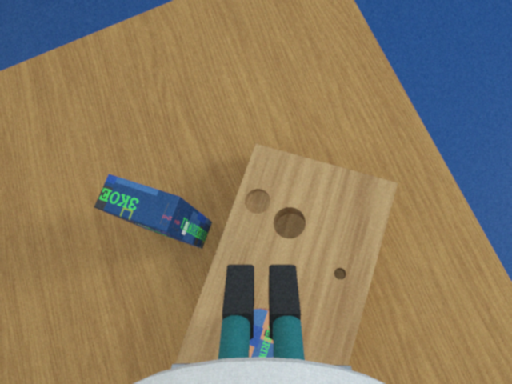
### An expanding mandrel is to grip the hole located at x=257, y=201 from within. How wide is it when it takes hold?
Approximately 0.021 m

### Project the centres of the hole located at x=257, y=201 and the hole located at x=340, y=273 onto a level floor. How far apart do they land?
Approximately 0.088 m

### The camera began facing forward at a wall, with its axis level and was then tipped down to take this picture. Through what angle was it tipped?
Approximately 73°

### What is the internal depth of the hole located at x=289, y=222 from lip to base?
Approximately 0.025 m

